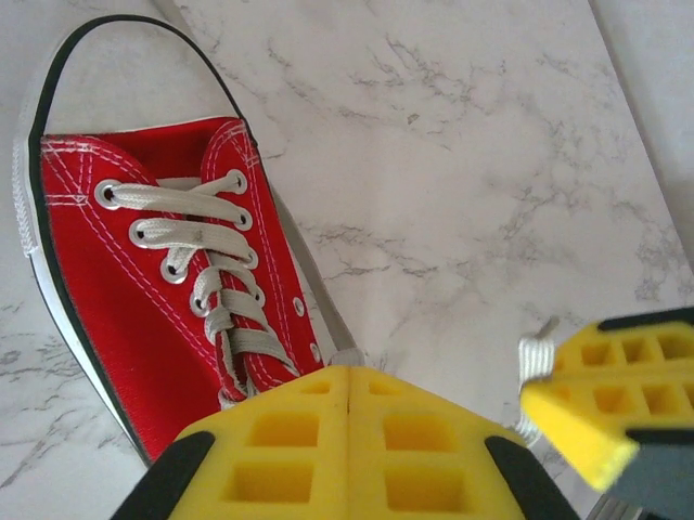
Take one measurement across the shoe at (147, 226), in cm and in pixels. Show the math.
Real size ≈ 8.9 cm
Edge pixels: (38, 282), (263, 169)
Size in the image = sqrt((263 - 38)^2 + (282 - 169)^2) = 252 px
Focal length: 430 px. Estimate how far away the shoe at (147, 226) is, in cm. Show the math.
Distance = focal length * real size / size in the image = 430 * 8.9 / 252 = 15.2 cm
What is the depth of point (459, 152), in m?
0.316
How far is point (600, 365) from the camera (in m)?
0.156
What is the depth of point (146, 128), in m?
0.147
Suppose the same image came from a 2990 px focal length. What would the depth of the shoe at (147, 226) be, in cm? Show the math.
Distance = focal length * real size / size in the image = 2990 * 8.9 / 252 = 105.6 cm
